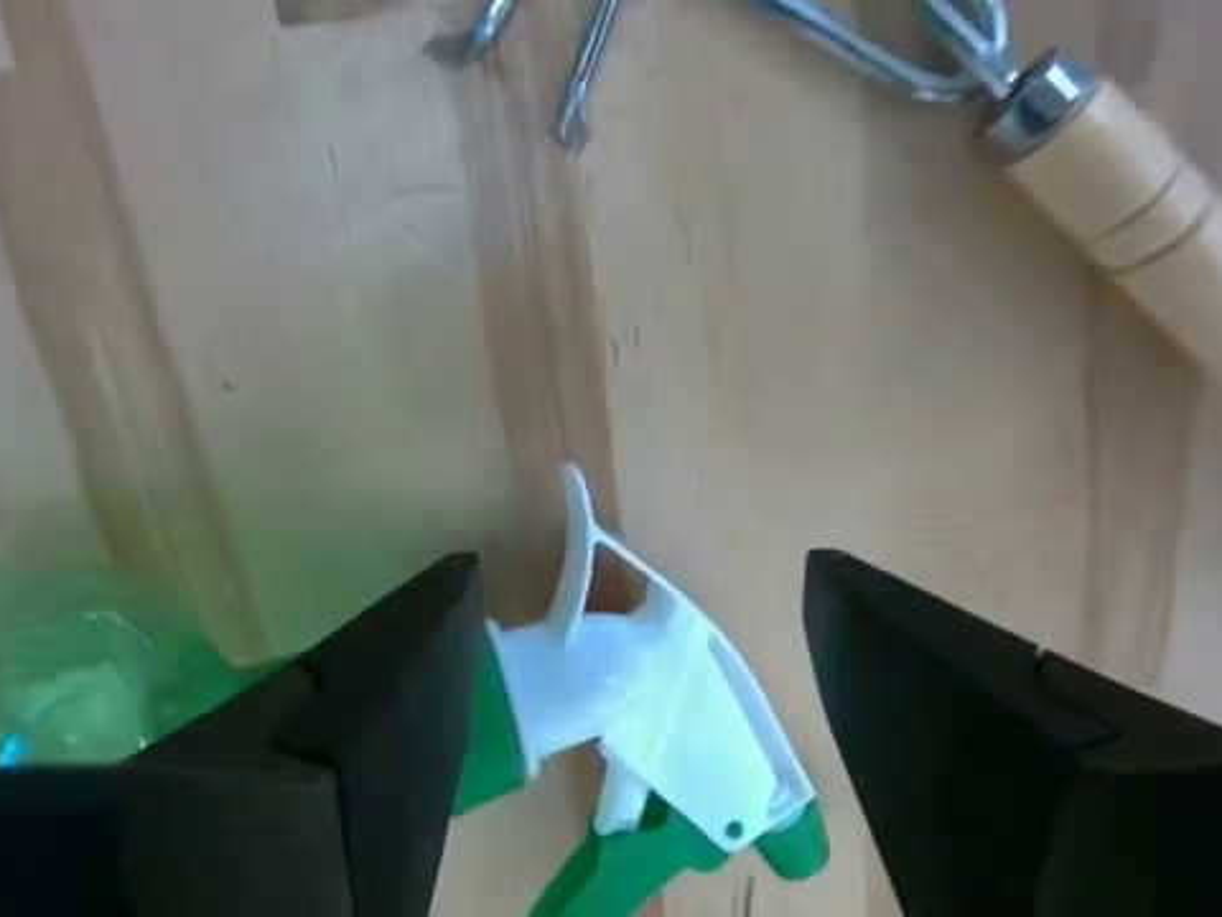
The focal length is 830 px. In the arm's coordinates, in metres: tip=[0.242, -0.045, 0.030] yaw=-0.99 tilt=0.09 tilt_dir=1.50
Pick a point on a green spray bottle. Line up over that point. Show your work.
Green spray bottle: pixel (77, 701)
Spot straight below the gripper: (658, 487)
Error right in the picture ≈ -0.102 m
Error up in the picture ≈ -0.035 m
Picture right, in the arm's axes = (cos(yaw), sin(yaw)) = (cos(-0.99), sin(-0.99)) = (0.549, -0.836)
Picture up, in the arm's axes = (-sin(yaw), cos(yaw)) = (0.836, 0.549)
Move = error right × picture right + error up × picture up = -0.102 × (0.549, -0.836) + (-0.035) × (0.836, 0.549) = (-0.085, 0.066) m
Target = tip + move = (0.242, -0.045) + (-0.085, 0.066) = (0.157, 0.021) m
Distance to move = √((-0.085)² + 0.066²) = 0.108 m
Lined up already (within 0.02 m)? 0.108 ≥ 0.02, so no
